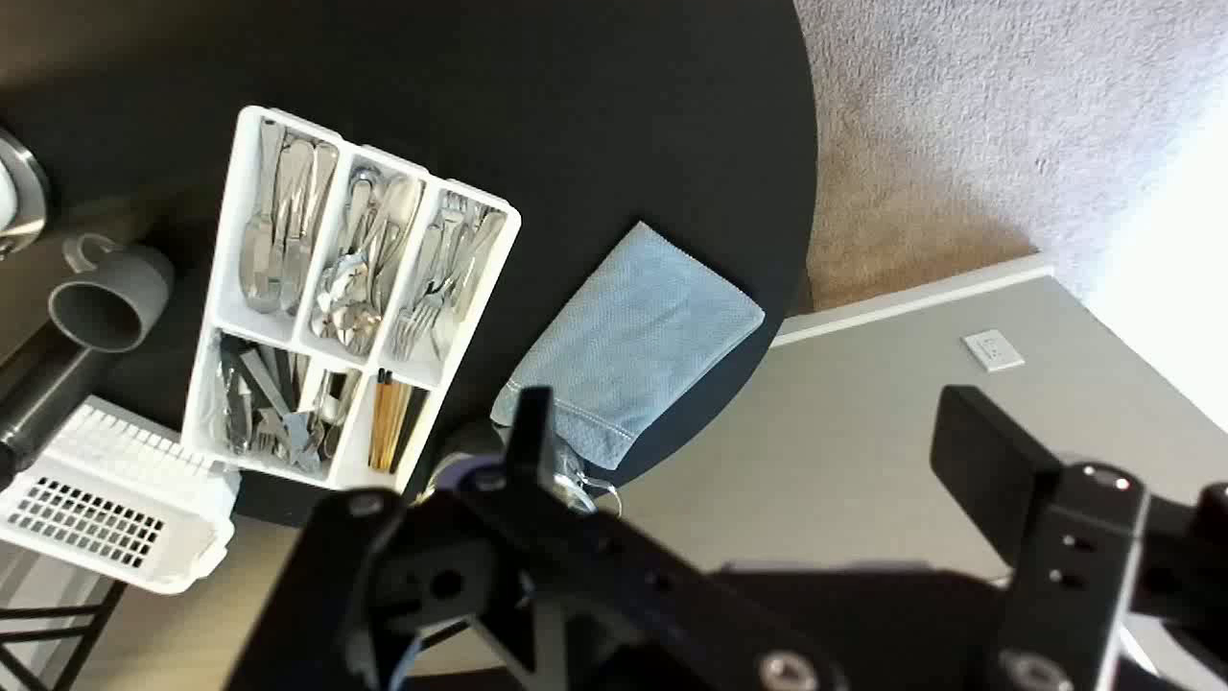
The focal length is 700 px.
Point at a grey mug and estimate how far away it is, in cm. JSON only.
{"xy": [109, 298], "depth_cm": 75.3}
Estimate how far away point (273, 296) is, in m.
0.832
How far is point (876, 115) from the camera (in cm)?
155.1
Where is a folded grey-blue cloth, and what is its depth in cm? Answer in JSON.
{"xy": [634, 336], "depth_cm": 90.2}
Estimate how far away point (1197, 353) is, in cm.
202.4
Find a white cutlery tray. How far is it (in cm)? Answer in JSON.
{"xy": [278, 336], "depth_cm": 84.2}
